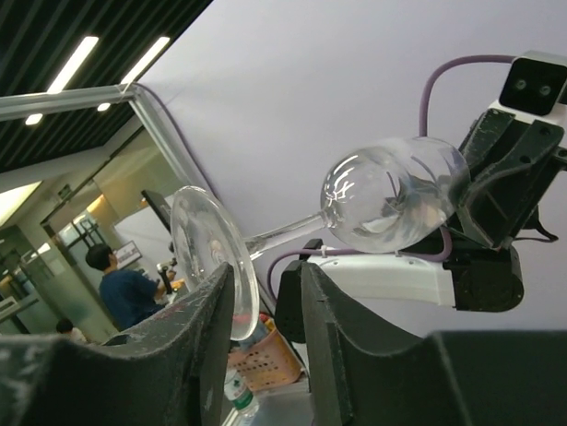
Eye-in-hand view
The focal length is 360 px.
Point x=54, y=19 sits 2.26 m from the camera.
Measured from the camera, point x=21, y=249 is 4.89 m away.
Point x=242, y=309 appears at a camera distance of 0.14 m.
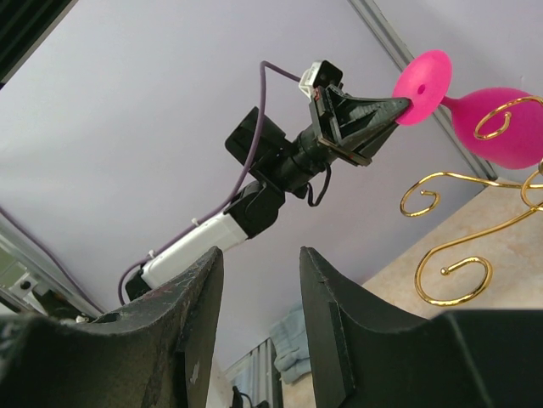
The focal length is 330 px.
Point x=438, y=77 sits 0.31 m from the camera.
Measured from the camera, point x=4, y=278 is 0.85 m away.
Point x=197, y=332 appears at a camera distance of 0.09 m.
